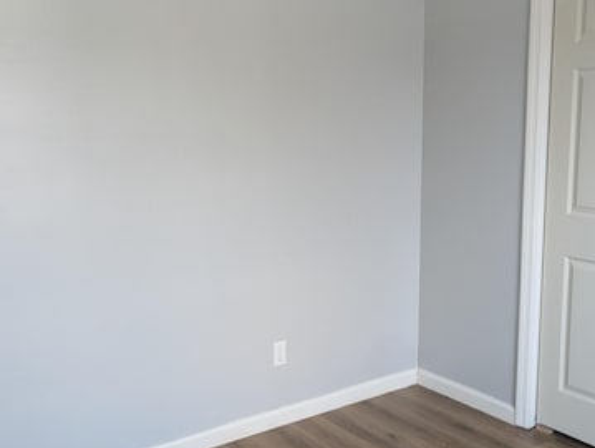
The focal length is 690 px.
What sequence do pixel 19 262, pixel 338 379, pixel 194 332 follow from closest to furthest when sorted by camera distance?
pixel 19 262, pixel 194 332, pixel 338 379

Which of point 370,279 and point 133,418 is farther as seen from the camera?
point 370,279

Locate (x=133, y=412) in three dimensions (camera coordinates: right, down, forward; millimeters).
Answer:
(-708, 808, 2947)

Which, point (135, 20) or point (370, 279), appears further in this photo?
point (370, 279)

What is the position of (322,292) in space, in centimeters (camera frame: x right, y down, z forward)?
(12, 35, 351)

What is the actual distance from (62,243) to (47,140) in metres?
0.41

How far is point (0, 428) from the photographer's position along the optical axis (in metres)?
2.62

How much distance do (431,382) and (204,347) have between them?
142 centimetres

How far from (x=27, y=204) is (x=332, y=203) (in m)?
1.51

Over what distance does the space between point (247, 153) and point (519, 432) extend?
6.10 feet

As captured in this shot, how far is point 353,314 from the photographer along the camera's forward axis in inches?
144

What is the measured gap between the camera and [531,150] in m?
3.22

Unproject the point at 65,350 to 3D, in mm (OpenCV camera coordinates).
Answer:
(-936, 510, 2734)

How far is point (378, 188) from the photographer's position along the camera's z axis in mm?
3630

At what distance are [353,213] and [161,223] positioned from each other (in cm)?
108

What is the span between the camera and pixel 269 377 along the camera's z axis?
3.37 meters

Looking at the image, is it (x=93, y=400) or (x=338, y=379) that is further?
(x=338, y=379)

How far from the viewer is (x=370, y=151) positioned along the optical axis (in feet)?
11.7

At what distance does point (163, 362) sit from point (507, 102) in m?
1.99

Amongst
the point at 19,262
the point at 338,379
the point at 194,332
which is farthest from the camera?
the point at 338,379

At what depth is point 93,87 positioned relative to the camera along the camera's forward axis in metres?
2.64

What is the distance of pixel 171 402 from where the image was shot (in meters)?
3.05

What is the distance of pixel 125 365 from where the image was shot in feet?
9.51
